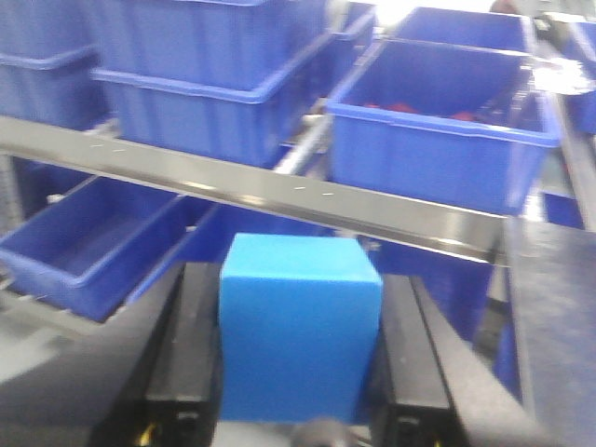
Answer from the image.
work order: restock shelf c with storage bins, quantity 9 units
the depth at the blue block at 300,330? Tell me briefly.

Somewhere near 9.9 centimetres.

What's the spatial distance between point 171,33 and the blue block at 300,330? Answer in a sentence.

That's roughly 77.8 centimetres.

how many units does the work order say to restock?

9 units

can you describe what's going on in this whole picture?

a gripper is in the foreground with a bright blue block between its dark fingers. behind it, out of focus, there are lots of darker blue plastic bins, some stacked, on and around metal rails or shelving. it looks like some kind of workshop or storage area.

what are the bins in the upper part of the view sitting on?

a metal rail or shelf

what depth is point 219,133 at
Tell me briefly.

Looks like 86.0 centimetres.

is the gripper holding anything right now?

yes, it has a bright blue block between its fingers.

